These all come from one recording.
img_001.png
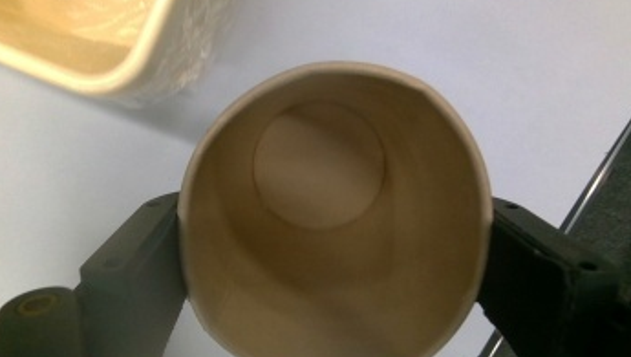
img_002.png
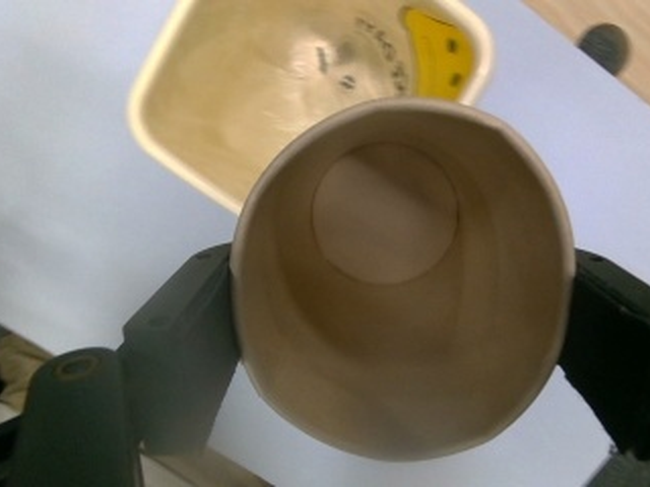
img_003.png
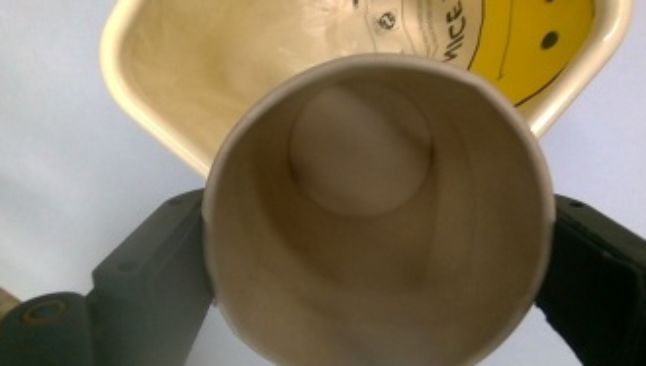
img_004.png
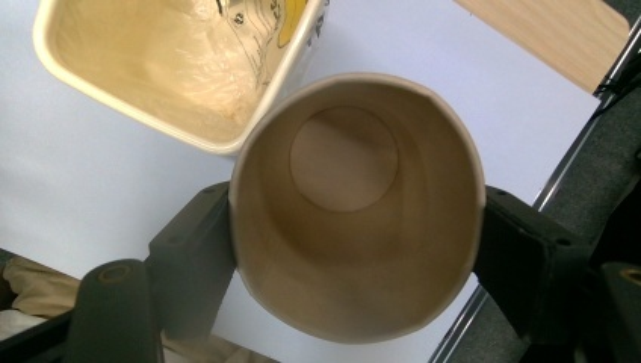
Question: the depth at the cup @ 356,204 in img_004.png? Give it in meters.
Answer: Close to 0.178 metres.

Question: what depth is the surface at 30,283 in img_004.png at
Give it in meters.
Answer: Depth: 0.486 metres.

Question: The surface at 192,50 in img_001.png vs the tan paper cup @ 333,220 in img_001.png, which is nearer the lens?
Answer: That's the tan paper cup @ 333,220 in img_001.png.

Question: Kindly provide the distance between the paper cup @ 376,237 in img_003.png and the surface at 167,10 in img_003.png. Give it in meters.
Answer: ~0.133 metres

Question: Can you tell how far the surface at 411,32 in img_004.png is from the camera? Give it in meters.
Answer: I'd say 0.369 metres.

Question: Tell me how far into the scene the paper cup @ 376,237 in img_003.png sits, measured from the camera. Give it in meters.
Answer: It's roughly 0.166 metres from the lens.

